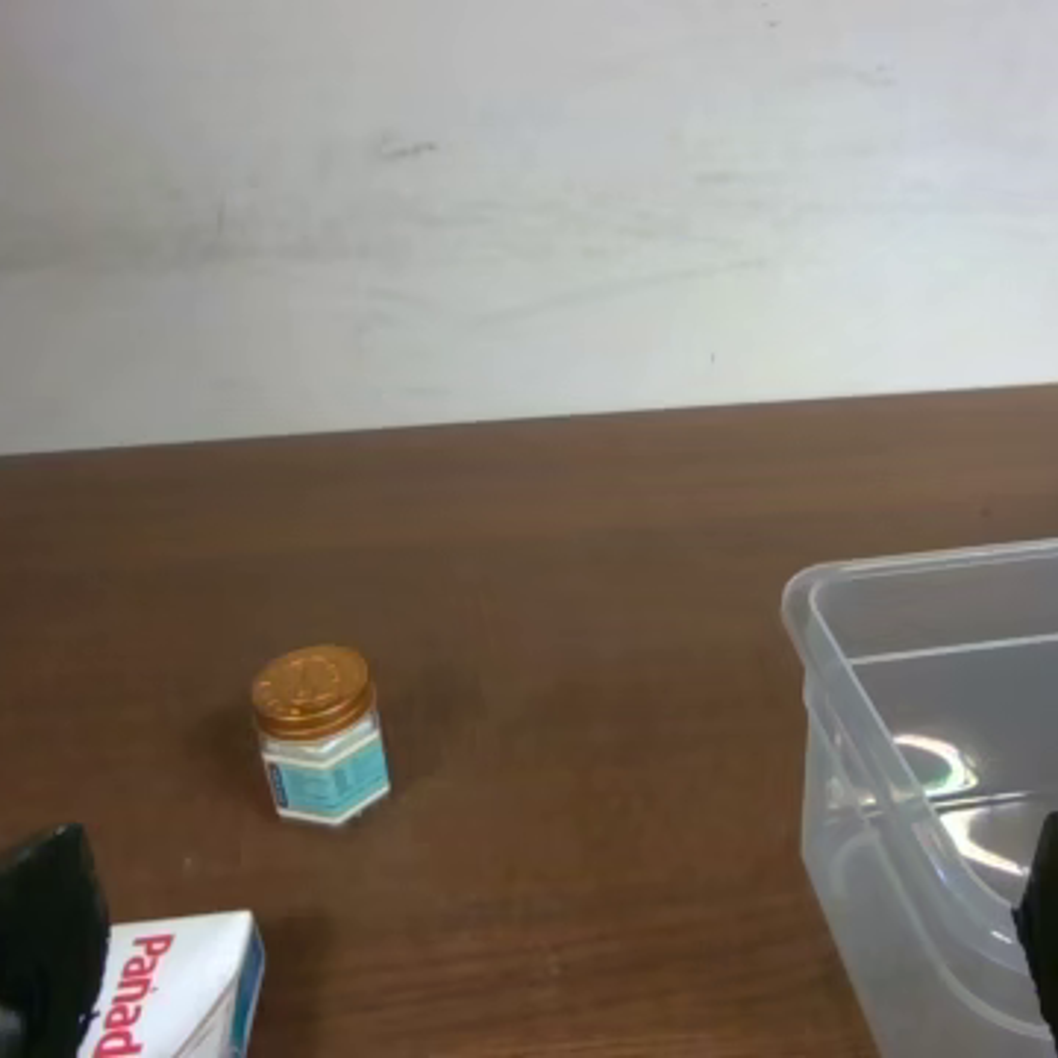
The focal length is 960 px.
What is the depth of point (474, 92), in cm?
53.4
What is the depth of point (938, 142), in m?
0.569
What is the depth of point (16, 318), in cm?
57.1
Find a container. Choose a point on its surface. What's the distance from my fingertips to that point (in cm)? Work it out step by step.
Where the fingertips would meet: pixel (563, 868), depth ≈ 9.5 cm
Container: pixel (312, 692), depth ≈ 30.8 cm
Forward = object depth - fingertip depth = 30.8 - 9.5 = 21.3 cm
Right of the fingertips ≈ -8.3 cm
Down from the fingertips ≈ 1.8 cm
Straight-line distance = sqrt(forward^2 + right^2 + down^2) = sqrt(21.3^2 + (-8.3)^2 + 1.8^2) = 22.9 cm
